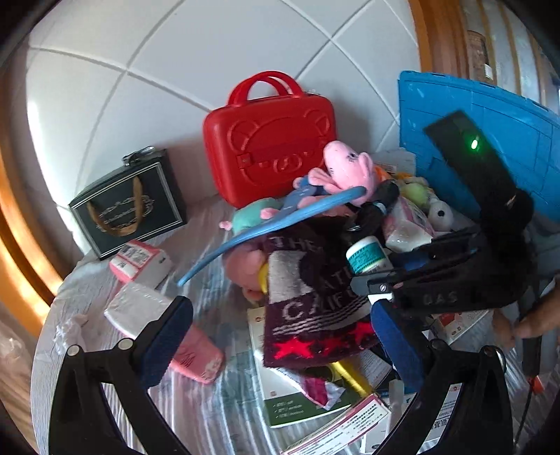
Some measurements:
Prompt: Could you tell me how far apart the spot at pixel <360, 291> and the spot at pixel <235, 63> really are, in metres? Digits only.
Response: 0.582

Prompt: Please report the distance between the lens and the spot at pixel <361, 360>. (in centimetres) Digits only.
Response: 17.3

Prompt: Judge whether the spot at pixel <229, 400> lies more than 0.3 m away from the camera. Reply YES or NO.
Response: NO

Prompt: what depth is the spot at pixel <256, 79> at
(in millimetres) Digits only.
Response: 353

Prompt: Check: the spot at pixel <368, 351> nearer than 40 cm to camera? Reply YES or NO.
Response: YES

